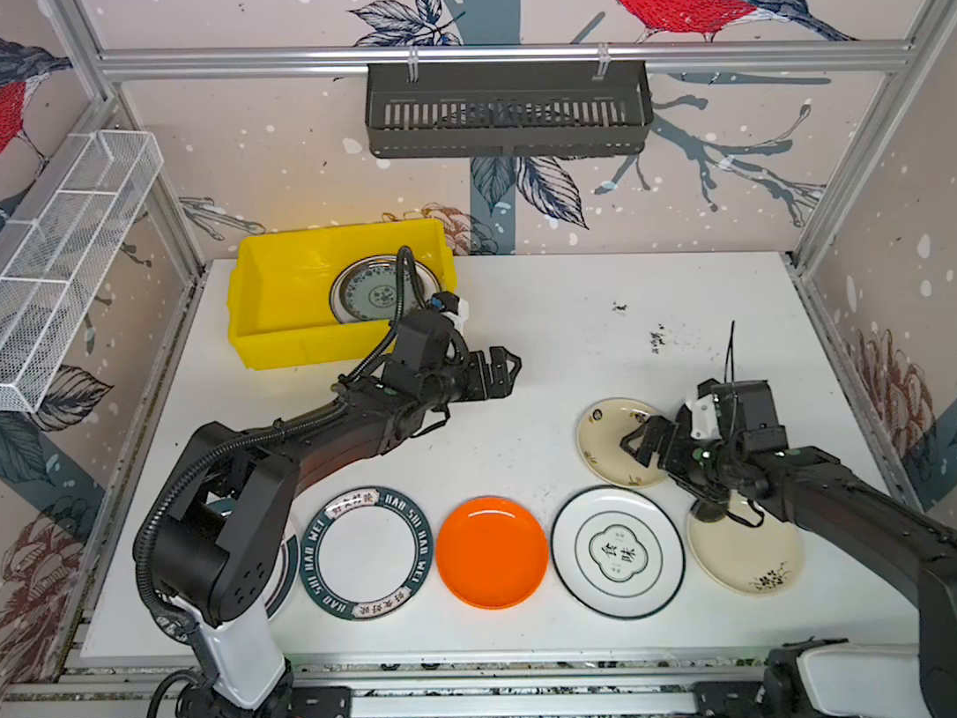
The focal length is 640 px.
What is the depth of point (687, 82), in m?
1.028
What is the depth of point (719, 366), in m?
1.084
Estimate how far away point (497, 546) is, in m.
0.881
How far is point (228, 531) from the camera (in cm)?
48.1
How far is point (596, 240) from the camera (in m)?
1.264
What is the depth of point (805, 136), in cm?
109.7
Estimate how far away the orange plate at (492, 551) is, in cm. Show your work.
Endpoints: (453, 590), (532, 512)
Real span ≈ 14.9 cm
Span in the image = √((532 - 453)² + (590 - 512)²) = 111 px
Depth = focal length × real span / span in the image = 640 × 14.9 / 111 = 85.9 cm
